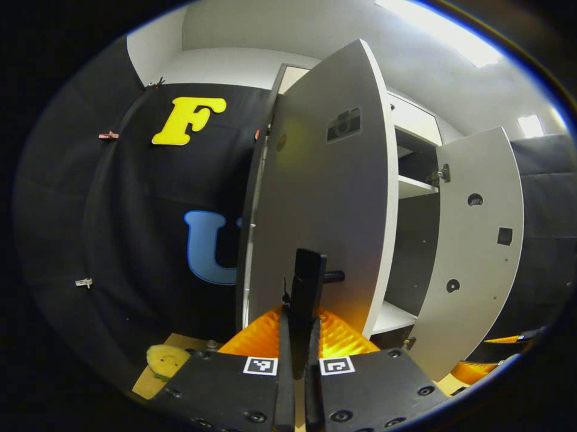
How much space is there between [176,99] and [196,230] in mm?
723

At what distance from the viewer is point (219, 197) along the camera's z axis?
26.50 inches

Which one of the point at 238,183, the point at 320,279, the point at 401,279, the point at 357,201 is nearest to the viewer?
the point at 320,279

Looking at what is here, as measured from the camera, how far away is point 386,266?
0.117 meters

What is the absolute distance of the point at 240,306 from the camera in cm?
30.9

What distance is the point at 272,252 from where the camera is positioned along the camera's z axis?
0.838ft

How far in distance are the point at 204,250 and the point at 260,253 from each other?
459 mm

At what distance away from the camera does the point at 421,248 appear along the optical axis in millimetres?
479

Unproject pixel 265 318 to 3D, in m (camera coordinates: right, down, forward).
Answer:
(-0.016, 0.079, 0.112)

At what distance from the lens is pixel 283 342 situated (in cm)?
8.4

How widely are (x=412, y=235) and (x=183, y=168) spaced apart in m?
0.866

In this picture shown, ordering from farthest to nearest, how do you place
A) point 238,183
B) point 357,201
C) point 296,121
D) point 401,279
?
point 238,183, point 401,279, point 296,121, point 357,201

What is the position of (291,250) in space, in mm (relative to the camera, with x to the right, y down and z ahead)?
(4, 45, 215)

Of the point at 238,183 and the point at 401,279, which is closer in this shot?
the point at 401,279

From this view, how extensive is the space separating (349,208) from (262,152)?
0.791ft

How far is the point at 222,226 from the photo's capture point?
67.0 centimetres

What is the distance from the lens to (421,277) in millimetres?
451

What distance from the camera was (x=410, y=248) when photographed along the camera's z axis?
53.1cm

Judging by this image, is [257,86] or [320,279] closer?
[320,279]

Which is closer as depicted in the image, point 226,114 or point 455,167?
point 455,167

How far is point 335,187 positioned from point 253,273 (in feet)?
0.716

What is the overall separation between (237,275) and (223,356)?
0.863 feet

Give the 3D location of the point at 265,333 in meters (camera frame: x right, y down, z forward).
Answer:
(-0.014, 0.079, 0.094)
